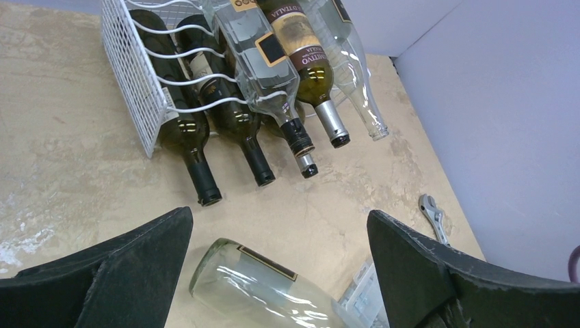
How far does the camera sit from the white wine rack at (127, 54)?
Around 14.0 inches
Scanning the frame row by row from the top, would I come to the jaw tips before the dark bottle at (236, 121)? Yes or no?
No
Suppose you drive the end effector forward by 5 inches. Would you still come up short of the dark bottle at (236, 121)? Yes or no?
Yes
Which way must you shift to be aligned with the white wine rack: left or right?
Left
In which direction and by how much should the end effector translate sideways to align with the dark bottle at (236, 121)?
Left by 3.1 inches
